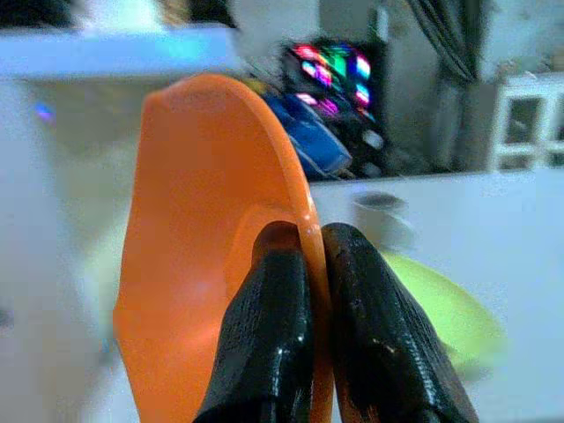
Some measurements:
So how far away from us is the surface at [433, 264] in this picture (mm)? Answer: 540
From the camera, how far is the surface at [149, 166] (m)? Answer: 0.184
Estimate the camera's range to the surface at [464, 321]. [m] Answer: 0.408
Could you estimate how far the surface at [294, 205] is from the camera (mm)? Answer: 84
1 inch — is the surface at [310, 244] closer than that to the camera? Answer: No.
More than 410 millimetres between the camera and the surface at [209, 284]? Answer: No.
